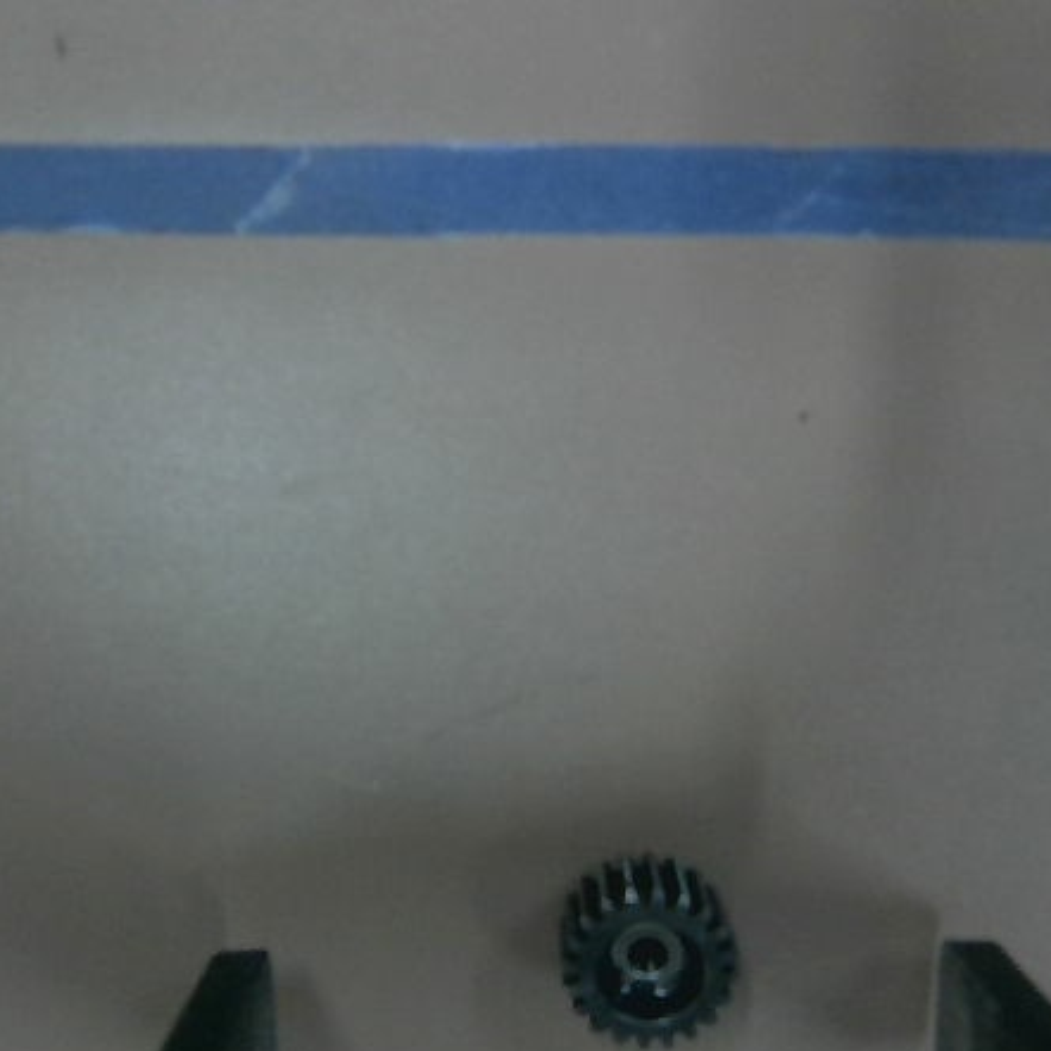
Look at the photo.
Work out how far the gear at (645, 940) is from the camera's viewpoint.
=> It's about 0.139 m away.
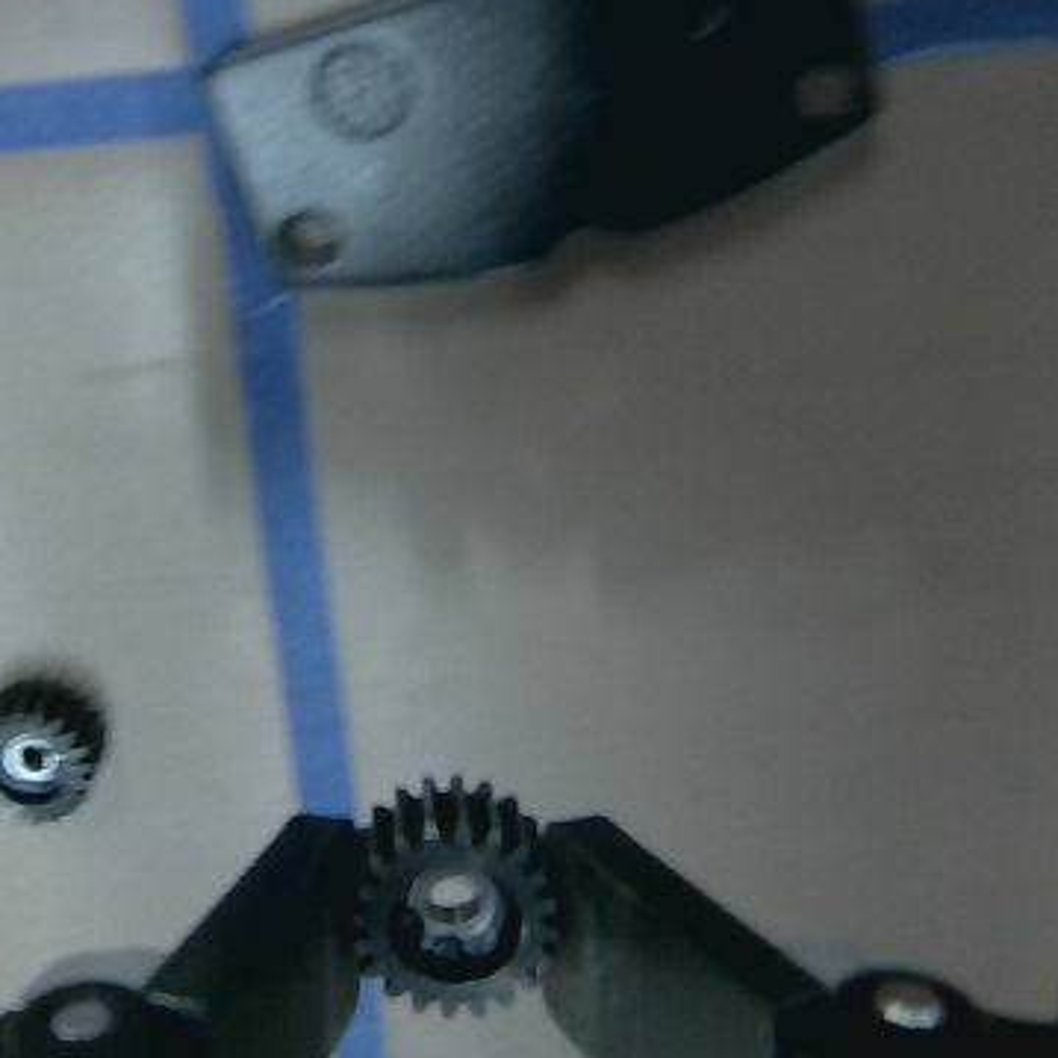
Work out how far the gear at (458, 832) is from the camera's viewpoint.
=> It's about 0.144 m away.
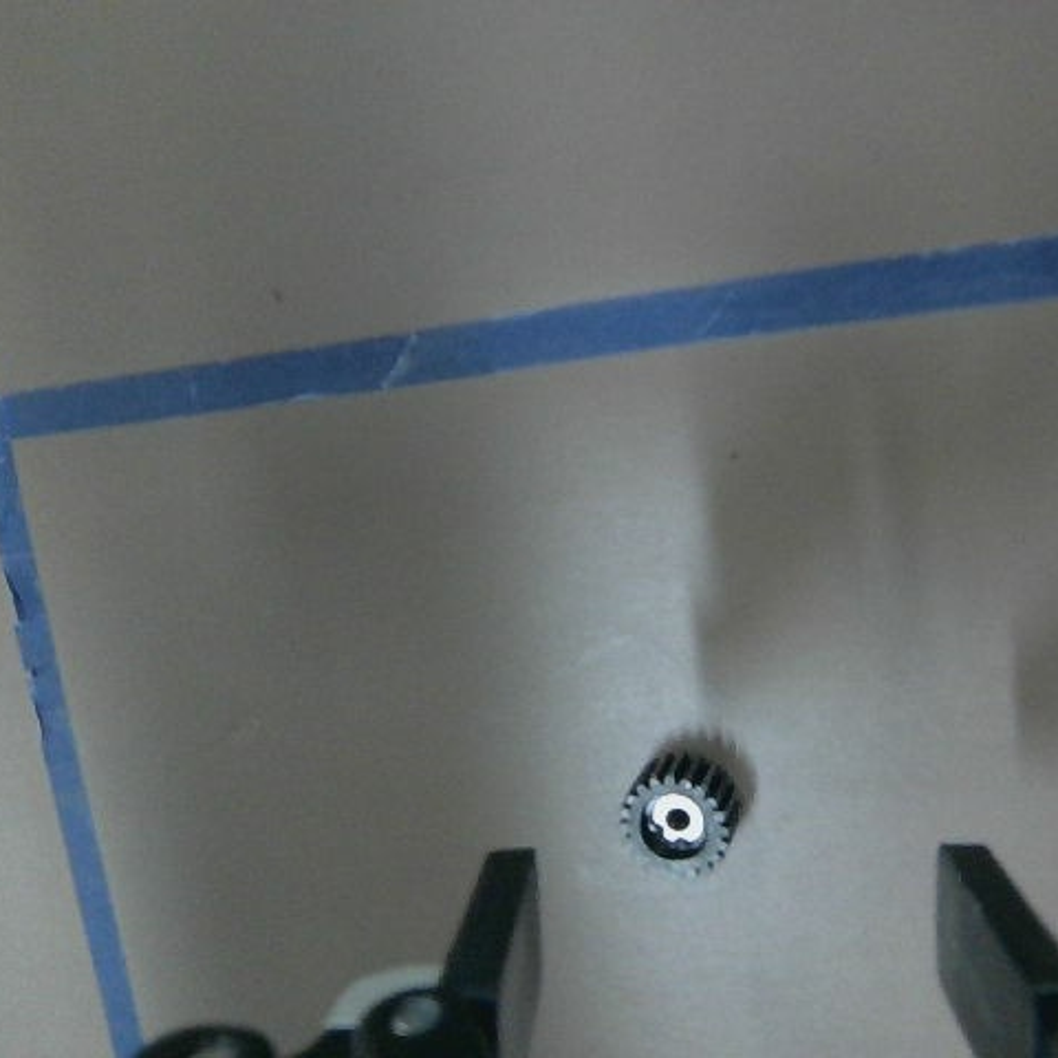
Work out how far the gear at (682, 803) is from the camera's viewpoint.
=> It's about 0.198 m away.
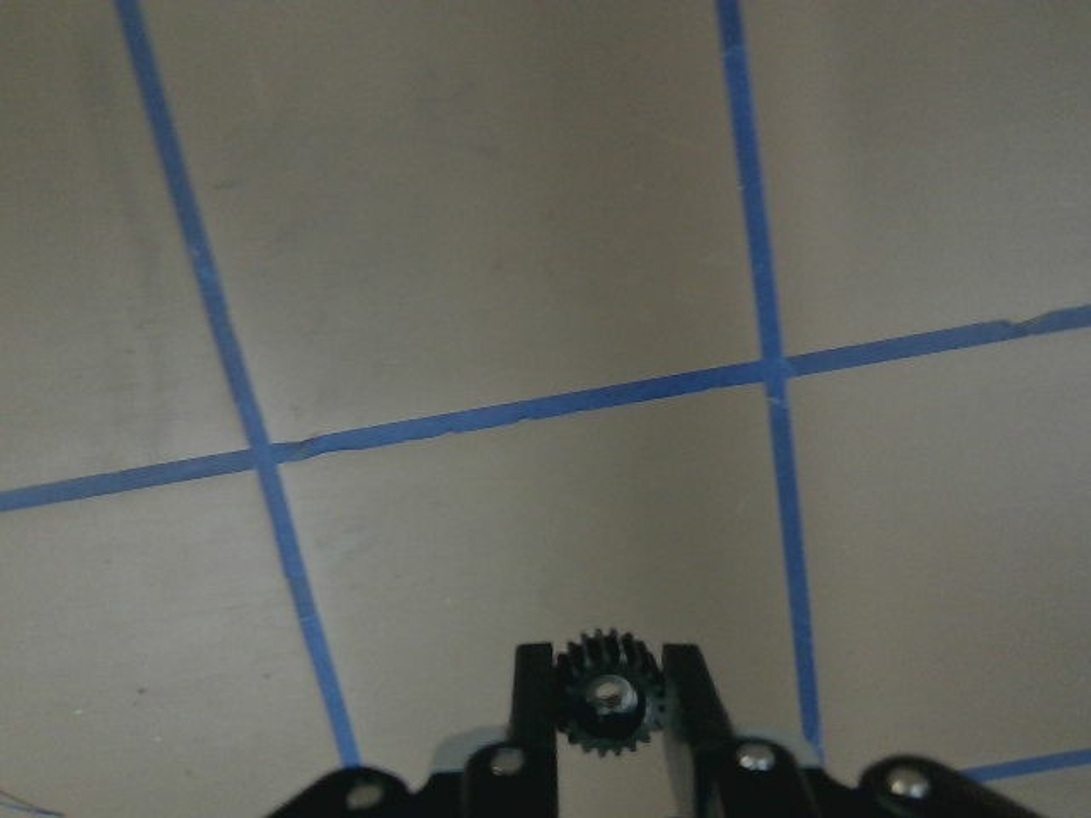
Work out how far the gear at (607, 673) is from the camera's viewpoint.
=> It's about 0.143 m away.
